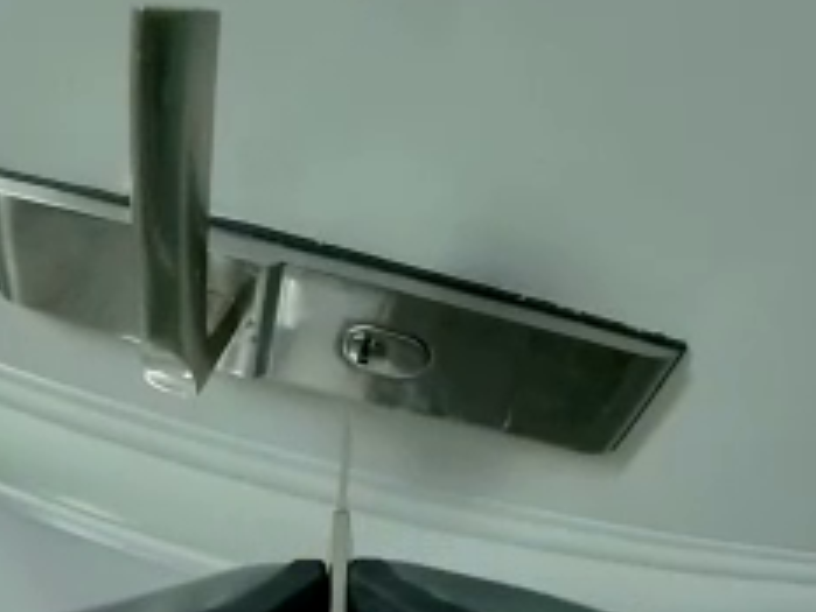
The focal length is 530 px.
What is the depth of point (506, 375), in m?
0.209
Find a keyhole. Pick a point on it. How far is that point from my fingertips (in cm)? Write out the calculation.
Where the fingertips would meet: at (314, 557), depth: about 10.7 cm
Keyhole: at (383, 351), depth: about 21.2 cm
Ahead = object depth - fingertip depth = 21.2 - 10.7 = 10.5 cm
Right of the fingertips: about 2.2 cm
Down from the fingertips: about -3.6 cm
Distance = sqrt(ahead^2 + right^2 + down^2) = sqrt(10.5^2 + 2.2^2 + (-3.6)^2) = 11.3 cm
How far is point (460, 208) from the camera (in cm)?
18.5
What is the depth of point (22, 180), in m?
0.201
